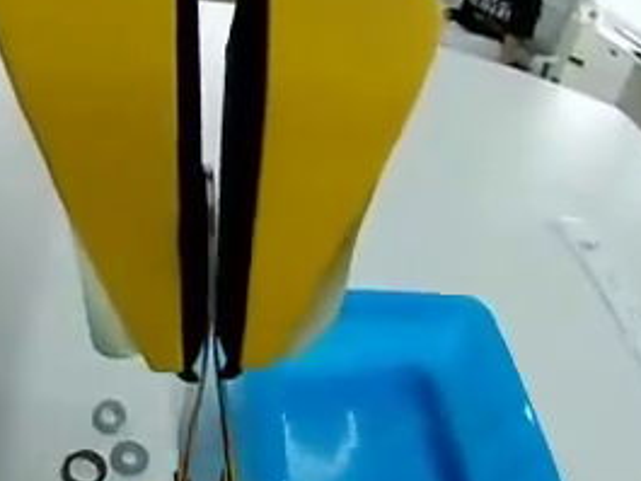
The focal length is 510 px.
Question: How far does the camera sit from point (470, 230), in centimeters?
Answer: Its depth is about 38.8 centimeters.

Question: quick check: point (622, 54) or point (216, 315) closer to cam?
Answer: Point (216, 315) is the nearer one.

Question: How far is point (470, 230) away from point (622, 54), in centimeters?
Answer: They're about 292.5 centimeters apart.

